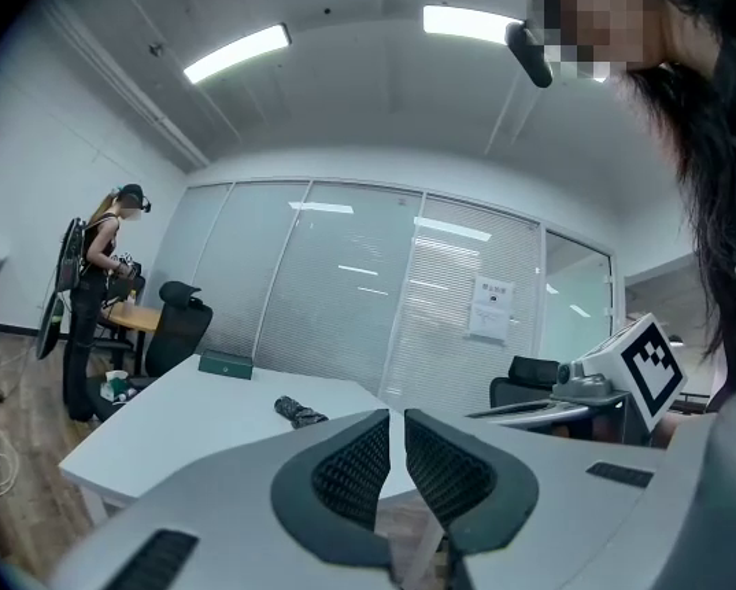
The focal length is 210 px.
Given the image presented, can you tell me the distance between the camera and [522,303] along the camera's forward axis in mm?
1345

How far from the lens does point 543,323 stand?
126.9 cm

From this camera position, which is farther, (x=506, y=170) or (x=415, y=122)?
(x=415, y=122)

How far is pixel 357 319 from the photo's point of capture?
5.064 feet

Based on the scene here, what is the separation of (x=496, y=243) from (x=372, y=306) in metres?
1.150

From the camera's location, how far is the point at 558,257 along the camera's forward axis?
1407mm

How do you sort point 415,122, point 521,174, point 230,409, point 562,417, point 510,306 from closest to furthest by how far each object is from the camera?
1. point 562,417
2. point 230,409
3. point 510,306
4. point 521,174
5. point 415,122

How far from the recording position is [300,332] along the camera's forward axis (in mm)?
1595

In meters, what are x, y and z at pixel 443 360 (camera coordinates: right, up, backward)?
(0.533, -0.465, -1.362)

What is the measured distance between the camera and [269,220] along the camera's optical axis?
6.275 feet

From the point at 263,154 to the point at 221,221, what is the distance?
93.9 cm

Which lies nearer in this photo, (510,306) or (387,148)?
(510,306)

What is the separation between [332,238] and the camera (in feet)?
5.711

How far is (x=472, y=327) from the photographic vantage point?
4.507 feet

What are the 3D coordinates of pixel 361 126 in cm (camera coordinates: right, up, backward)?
(-12.5, 189.3, -201.7)

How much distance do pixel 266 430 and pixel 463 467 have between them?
661mm

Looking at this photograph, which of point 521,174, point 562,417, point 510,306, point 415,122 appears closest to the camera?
point 562,417

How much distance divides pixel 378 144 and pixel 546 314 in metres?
2.260

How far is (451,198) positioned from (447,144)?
73.4cm

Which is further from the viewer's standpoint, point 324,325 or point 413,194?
point 413,194

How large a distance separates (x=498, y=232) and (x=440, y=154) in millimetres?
994

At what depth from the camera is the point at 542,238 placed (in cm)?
142.2

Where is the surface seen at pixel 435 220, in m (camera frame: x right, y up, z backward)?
(0.548, 0.634, -1.627)
